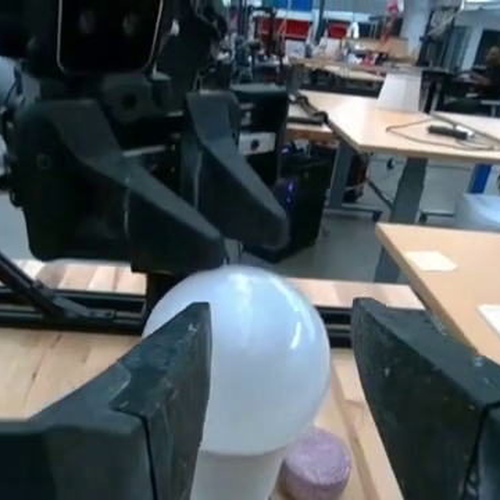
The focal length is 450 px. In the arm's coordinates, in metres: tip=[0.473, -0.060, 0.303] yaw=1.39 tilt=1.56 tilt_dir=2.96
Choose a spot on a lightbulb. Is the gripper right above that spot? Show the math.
Lightbulb: pixel (249, 346)
Going straight down, the gripper lands at: (268, 426)
Gap right in the picture ≈ -0.008 m
Gap up in the picture ≈ 0.011 m
Picture right, in the arm's axes = (cos(yaw), sin(yaw)) = (cos(1.39), sin(1.39)) = (0.180, 0.984)
Picture up, in the arm's axes = (-sin(yaw), cos(yaw)) = (-0.984, 0.180)
Move = gap right × picture right + gap up × picture up = -0.008 × (0.180, 0.984) + 0.011 × (-0.984, 0.180) = (-0.012, -0.006) m
New position = tip + move = (0.473, -0.060) + (-0.012, -0.006) = (0.461, -0.066) m
Distance to move = √((-0.012)² + (-0.006)²) = 0.013 m
Lined up (within 0.02 m)? 0.013 < 0.02, so yes
